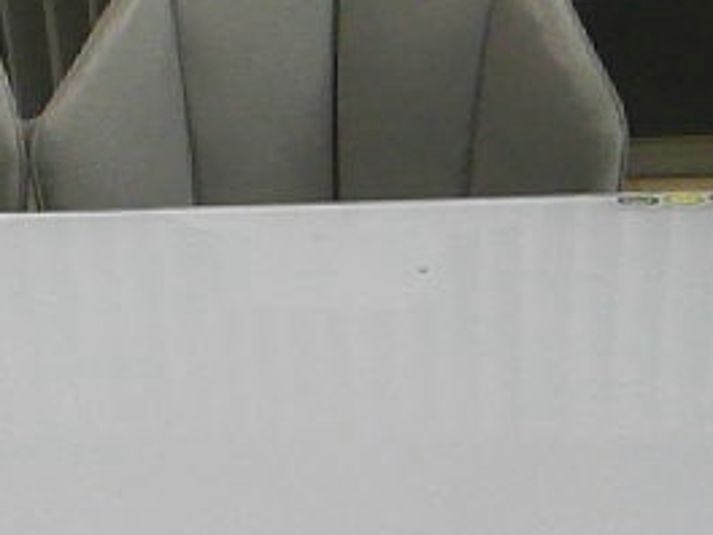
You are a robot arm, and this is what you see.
estimated depth of the spot at pixel 217,428	593 mm
estimated depth of the spot at pixel 330,14	1186 mm
estimated depth of the spot at pixel 28,279	776 mm
estimated depth of the spot at pixel 279,452	570 mm
estimated depth of the spot at pixel 695,358	655 mm
